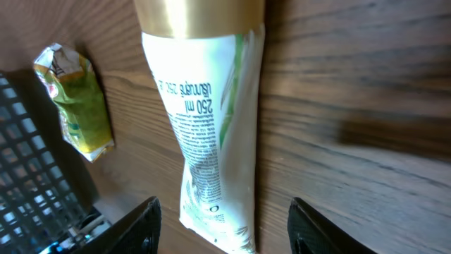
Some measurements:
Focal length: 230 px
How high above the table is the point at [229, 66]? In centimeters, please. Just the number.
3.6

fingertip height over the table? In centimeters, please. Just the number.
5.1

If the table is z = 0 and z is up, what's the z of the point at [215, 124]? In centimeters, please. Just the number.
4.0

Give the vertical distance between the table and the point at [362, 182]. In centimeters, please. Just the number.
0.0

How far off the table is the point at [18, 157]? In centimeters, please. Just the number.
8.7

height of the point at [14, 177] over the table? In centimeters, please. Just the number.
10.6

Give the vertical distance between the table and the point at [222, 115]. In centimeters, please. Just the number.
3.8

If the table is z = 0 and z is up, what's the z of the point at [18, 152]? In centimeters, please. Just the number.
8.3

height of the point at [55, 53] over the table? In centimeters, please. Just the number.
3.1

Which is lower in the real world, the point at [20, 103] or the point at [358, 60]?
point at [358, 60]

